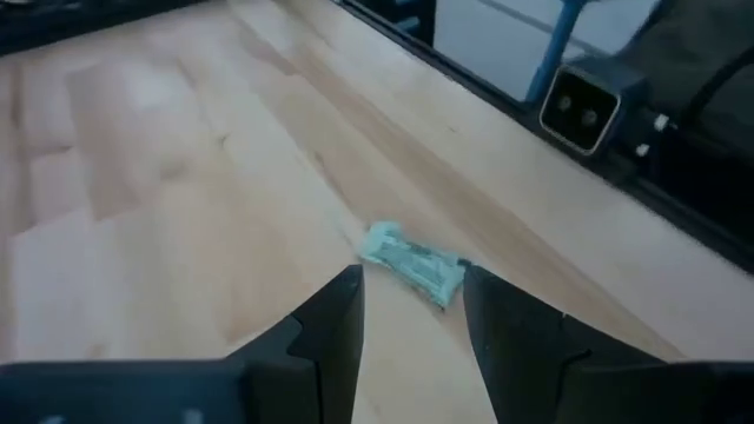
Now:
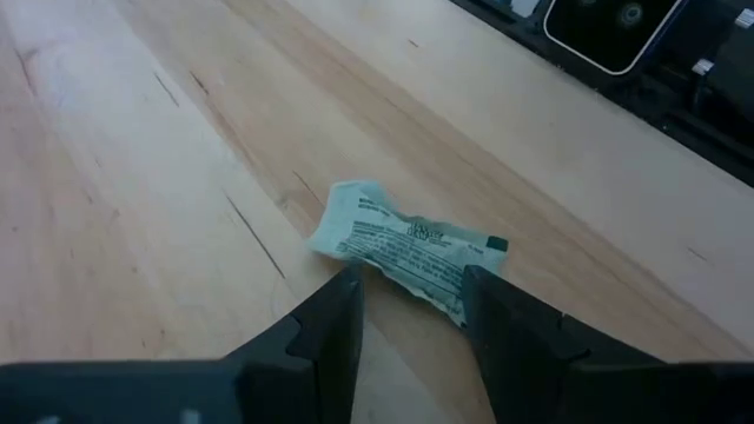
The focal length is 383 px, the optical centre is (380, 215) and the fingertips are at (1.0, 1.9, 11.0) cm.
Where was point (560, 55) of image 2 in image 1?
[552, 139]
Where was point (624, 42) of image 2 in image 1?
[588, 134]
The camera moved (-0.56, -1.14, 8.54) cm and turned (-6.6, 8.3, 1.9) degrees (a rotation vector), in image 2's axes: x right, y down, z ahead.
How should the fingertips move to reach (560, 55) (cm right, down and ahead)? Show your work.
In image 1: (552, 139)
Lens distortion: small
Corrected for the turn = (552, 139) rotated by (6.6, -8.3, -1.9) degrees = (490, 92)
Shift in x = 490 - 560 = -70 px
Pixels from centre = 490 - 380 = 110 px
Depth = (focal length * move right - pixels from centre * move ahead) / shift = (383 * (-0.56) - 110 * 8.54) / (-70) = (-214.48 - 939.4) / (-70) = -1153.88 / (-70) = 16.5 cm
Right of the camera = (x - centre x) * depth / focal length = (560 - 380) * 16.5 / 383 = 7.8 cm
Down from the camera = (y - centre y) * depth / focal length = (55 - 215) * 16.5 / 383 = -6.9 cm
From the fingertips = (right, down, depth) - fingertips = (7.8, -6.9, 16.5) - (1.0, 1.9, 11.0) = (6.8, -8.8, 5.5) cm
If I closed now, would that point be between the fingertips? no
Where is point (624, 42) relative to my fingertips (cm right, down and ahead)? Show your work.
In image 1: (588, 134)
Lens distortion: small
Corrected for the turn = (588, 134) rotated by (6.6, -8.3, -1.9) degrees = (523, 88)
Shift in x = 523 - 624 = -101 px
Pixels from centre = 523 - 380 = 143 px
Depth = (focal length * move right - pixels from centre * move ahead) / shift = (383 * (-0.56) - 143 * 8.54) / (-101) = (-214.48 - 1221.22) / (-101) = -1435.7 / (-101) = 14.2 cm
Right of the camera ≈ 9.2 cm
Down from the camera ≈ -6.5 cm
From the fingertips = (right, down, depth) - fingertips = (9.2, -6.5, 14.2) - (1.0, 1.9, 11.0) = (8.2, -8.4, 3.2) cm
If I closed now, would that point be between the fingertips? no
